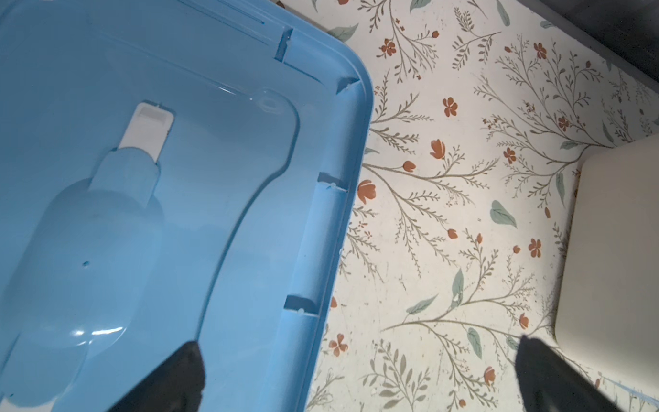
the blue lid at [101, 110] z-depth (millimeters)	182
camera range to the spot at pixel [133, 5] (millimeters)	190
range to the spot at pixel [221, 329] (millimeters)	192
the spot at pixel [193, 301] z distance from camera (millimeters)	189
estimated depth of the spot at pixel [259, 384] (millimeters)	195
